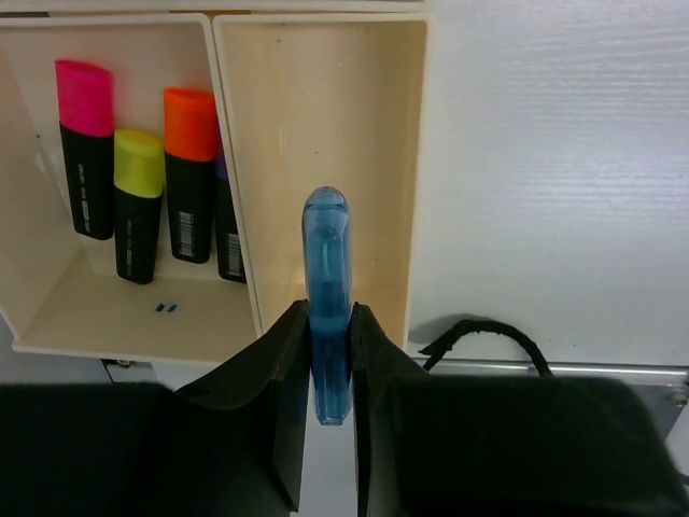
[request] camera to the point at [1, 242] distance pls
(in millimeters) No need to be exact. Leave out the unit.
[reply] 226
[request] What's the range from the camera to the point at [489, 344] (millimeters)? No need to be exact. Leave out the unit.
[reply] 295
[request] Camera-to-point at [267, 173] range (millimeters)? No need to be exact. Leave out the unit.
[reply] 205
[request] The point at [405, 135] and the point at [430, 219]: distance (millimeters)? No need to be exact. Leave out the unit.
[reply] 54
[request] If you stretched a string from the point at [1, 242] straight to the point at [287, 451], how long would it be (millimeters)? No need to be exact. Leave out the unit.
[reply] 218
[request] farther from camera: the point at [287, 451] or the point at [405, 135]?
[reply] point at [405, 135]
